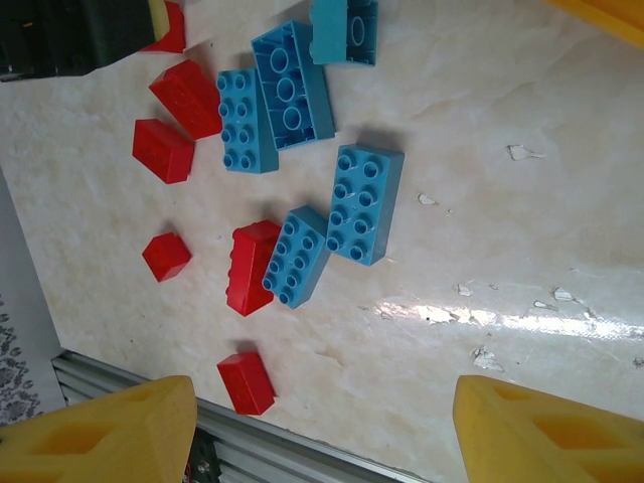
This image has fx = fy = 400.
distance from camera to the table seen at 483,315 = 21.7 cm
shallower of the spot at pixel 348,32 and the spot at pixel 157,348 = the spot at pixel 348,32
measured depth of the spot at pixel 498,334 = 21.5 cm
the spot at pixel 182,74 vs the spot at pixel 407,66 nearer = the spot at pixel 407,66
depth reading for the spot at pixel 464,60 = 18.8 cm
camera-to-spot at pixel 498,190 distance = 19.5 cm
